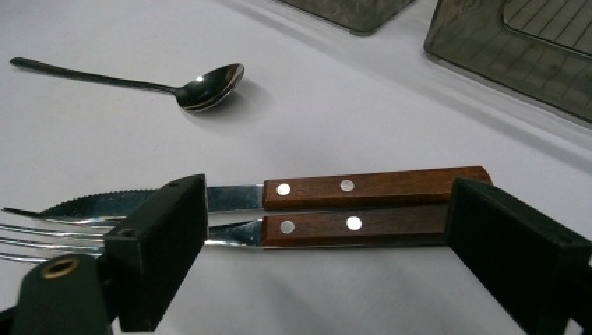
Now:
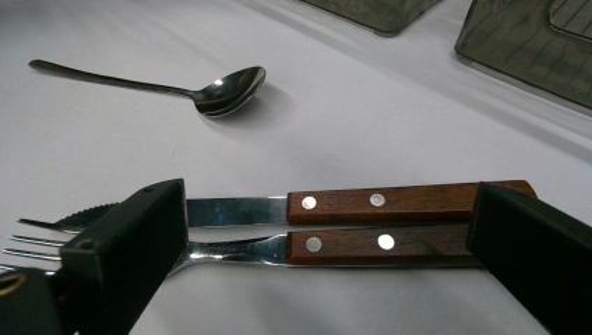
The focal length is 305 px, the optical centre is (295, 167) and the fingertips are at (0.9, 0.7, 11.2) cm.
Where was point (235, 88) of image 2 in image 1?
[216, 84]
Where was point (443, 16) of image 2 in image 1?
[414, 16]
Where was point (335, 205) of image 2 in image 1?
[308, 191]
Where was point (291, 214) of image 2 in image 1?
[266, 200]
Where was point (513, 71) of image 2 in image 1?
[476, 68]
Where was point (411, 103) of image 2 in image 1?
[382, 98]
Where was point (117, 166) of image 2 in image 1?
[101, 159]
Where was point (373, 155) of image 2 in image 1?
[345, 146]
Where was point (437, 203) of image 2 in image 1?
[402, 187]
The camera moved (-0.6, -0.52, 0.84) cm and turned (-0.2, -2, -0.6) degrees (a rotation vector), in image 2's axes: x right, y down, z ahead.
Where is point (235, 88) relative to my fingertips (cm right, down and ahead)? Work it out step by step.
In image 1: (216, 84)
Lens distortion: small
Corrected for the turn = (216, 84) rotated by (0.2, 2, 0.6) degrees = (228, 83)
Disparity in x = 228 - 235 = -7 px, too small to triangulate
Estimated depth ~ 16.6 cm
Right of the camera = (x - centre x) * depth / focal length = (235 - 295) * 16.6 / 305 = -3.3 cm
Down from the camera = (y - centre y) * depth / focal length = (88 - 167) * 16.6 / 305 = -4.3 cm
From the fingertips = (right, down, depth) - fingertips = (-3.3, -4.3, 16.6) - (0.9, 0.7, 11.2) = (-4.2, -5.0, 5.4) cm
Would the fingertips close on that exact spot? no
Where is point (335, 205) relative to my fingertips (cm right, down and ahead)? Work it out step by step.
In image 1: (308, 191)
Lens distortion: small
Corrected for the turn = (308, 191) rotated by (0.2, 2, 0.6) degrees = (318, 190)
Disparity in x = 318 - 335 = -17 px
Pixels from centre = 318 - 295 = 23 px
Depth = (focal length * move right - pixels from centre * move ahead) / disparity = (305 * (-0.6) - 23 * 0.84) / (-17) = (-183 - 19.32) / (-17) = -202.32 / (-17) = 11.9 cm
Right of the camera = (x - centre x) * depth / focal length = (335 - 295) * 11.9 / 305 = 1.6 cm
Down from the camera = (y - centre y) * depth / focal length = (205 - 167) * 11.9 / 305 = 1.5 cm
From the fingertips = (right, down, depth) - fingertips = (1.6, 1.5, 11.9) - (0.9, 0.7, 11.2) = (0.7, 0.8, 0.7) cm
Would the fingertips close on that exact spot? maybe
